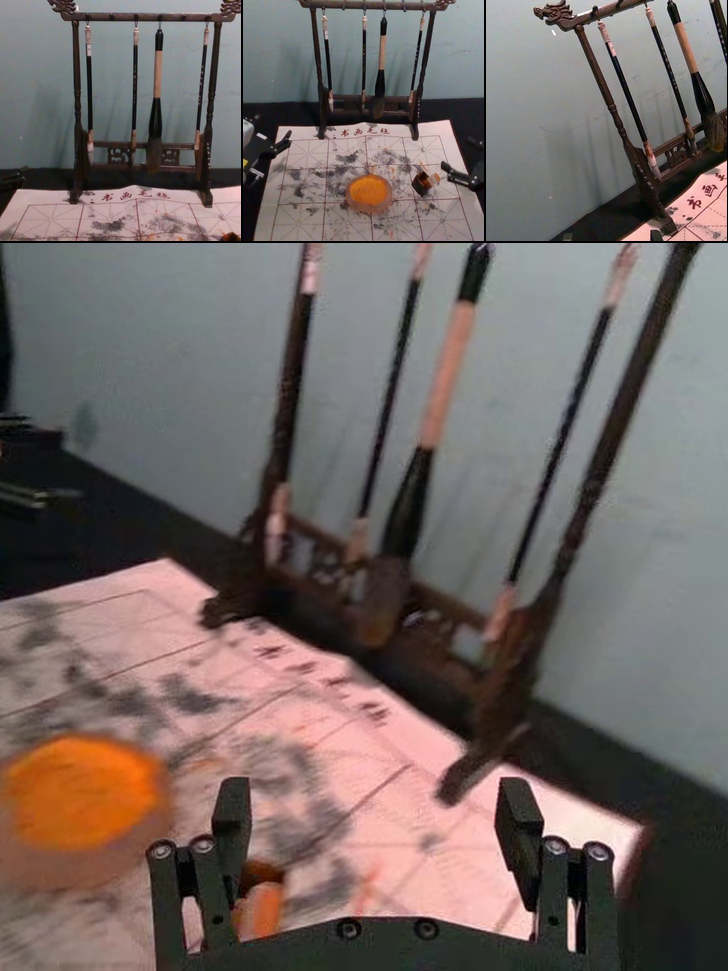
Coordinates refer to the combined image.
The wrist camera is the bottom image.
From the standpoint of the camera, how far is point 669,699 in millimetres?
452

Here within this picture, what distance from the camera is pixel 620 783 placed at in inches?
16.69

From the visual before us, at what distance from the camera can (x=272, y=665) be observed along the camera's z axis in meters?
0.473

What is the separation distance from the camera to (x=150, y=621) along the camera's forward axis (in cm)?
49.5

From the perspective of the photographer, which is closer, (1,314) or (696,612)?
(696,612)

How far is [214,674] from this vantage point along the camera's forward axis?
44.8 cm

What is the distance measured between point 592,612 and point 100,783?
0.368 meters

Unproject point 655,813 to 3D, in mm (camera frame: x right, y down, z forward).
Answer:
(196, 139, 403)

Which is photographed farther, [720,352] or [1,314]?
[1,314]

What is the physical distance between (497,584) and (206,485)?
378 millimetres

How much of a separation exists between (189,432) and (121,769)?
1.599 ft

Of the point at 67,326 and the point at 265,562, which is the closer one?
the point at 265,562

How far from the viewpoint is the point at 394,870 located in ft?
1.056

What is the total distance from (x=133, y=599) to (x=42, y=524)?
18.3 centimetres

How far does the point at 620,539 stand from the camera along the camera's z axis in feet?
1.474

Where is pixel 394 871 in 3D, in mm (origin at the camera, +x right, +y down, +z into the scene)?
(16, 143, 321)

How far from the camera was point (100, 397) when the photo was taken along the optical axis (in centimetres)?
79.6
